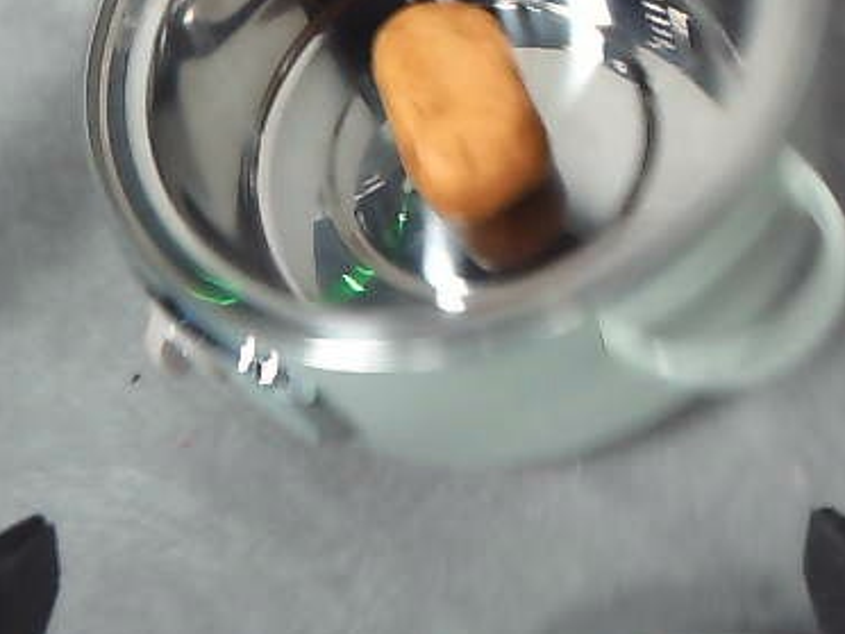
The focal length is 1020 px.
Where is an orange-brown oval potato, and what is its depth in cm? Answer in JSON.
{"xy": [471, 142], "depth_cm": 34.4}
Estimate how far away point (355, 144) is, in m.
0.42
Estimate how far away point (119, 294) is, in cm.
47.9
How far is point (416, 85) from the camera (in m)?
0.35
